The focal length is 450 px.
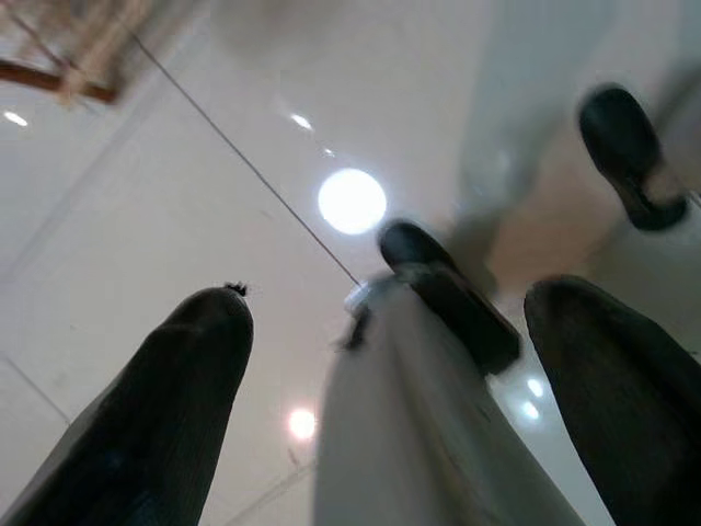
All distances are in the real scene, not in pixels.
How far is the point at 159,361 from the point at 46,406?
98.1cm

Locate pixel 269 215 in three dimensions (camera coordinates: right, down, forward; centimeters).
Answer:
(-13.1, -7.3, 68.0)

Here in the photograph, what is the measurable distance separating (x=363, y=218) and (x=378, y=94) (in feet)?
0.562

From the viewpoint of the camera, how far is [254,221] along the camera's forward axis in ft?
2.236

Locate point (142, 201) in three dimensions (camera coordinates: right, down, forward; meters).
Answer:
(-0.335, -0.097, 0.693)

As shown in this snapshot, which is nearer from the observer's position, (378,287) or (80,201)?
(378,287)

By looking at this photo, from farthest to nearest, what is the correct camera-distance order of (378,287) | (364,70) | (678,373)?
(364,70), (378,287), (678,373)

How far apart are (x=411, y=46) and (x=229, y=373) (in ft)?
1.962

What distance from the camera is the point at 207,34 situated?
612mm

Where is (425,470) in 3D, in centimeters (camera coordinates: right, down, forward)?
(1.8, 5.5, 11.6)

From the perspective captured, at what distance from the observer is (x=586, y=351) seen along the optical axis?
0.080 m

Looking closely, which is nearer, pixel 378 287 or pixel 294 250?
pixel 378 287

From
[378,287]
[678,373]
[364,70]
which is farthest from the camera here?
[364,70]

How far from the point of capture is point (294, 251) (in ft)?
2.225

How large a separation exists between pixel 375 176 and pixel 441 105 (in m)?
0.130

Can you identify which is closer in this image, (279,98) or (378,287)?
(378,287)

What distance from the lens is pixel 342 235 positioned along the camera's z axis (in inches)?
25.15

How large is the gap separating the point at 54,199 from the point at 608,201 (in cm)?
84.6

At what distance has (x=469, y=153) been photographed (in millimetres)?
601

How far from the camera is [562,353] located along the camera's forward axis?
86 mm

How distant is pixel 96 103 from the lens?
0.664 meters

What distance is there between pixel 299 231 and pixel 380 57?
0.894ft

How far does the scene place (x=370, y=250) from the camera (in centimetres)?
64.3
